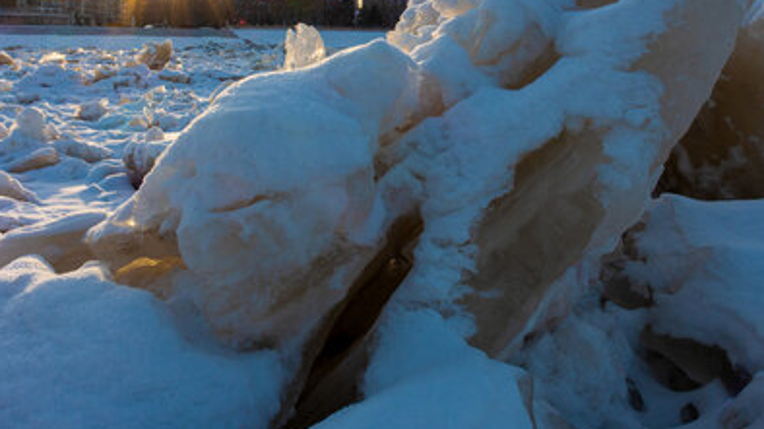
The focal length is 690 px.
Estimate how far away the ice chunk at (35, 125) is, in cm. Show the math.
Endpoints: (8, 134), (57, 134)
Physical size ~ 32.5 cm
Size in the image = 57 - 8 = 49 px
Distance from the camera = focal length * physical size / size in the image = 690 * 32.5 / 49 = 457.7 cm
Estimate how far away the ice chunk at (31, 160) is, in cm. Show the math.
Endpoints: (7, 170), (59, 154)
Physical size ~ 32.9 cm
Size in the image = sqrt((59 - 7)**2 + (170 - 154)**2) = 54 px
Distance from the camera = focal length * physical size / size in the image = 690 * 32.9 / 54 = 420.4 cm
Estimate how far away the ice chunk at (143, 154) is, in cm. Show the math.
Endpoints: (161, 128), (127, 177)
Physical size ~ 33.2 cm
Size in the image = sqrt((161 - 127)**2 + (177 - 128)**2) = 60 px
Distance from the camera = focal length * physical size / size in the image = 690 * 33.2 / 60 = 381.8 cm
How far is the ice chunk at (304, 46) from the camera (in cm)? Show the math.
Endpoints: (300, 22), (300, 68)
Physical size ~ 16.2 cm
Size in the image = 68 - 22 = 46 px
Distance from the camera = focal length * physical size / size in the image = 690 * 16.2 / 46 = 243.0 cm
